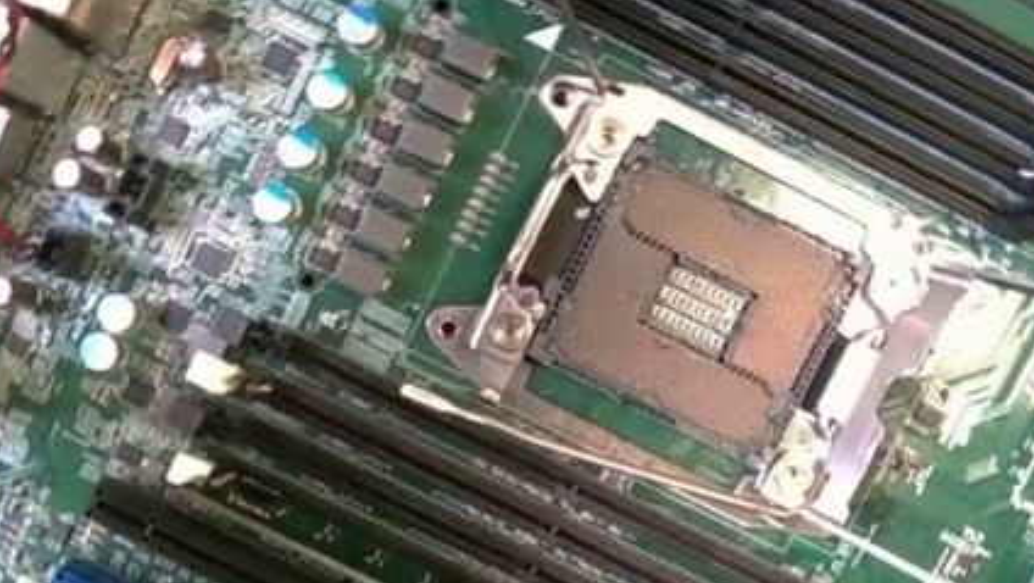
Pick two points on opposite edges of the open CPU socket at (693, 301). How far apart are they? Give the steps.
True span ≈ 8.5 cm
Edges: (528, 219), (882, 396)
Span in pixels = sqrt((882 - 528)^2 + (396 - 219)^2) = 396 px
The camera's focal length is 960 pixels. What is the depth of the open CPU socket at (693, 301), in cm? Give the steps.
Distance = focal length * true span / span in pixels = 960 * 8.5 / 396 = 20.6 cm
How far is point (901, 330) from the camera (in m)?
0.204
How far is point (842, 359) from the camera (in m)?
0.208
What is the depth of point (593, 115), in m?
0.208
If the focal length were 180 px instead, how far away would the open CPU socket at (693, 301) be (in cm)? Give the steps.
Distance = focal length * true span / span in pixels = 180 * 8.5 / 396 = 3.9 cm
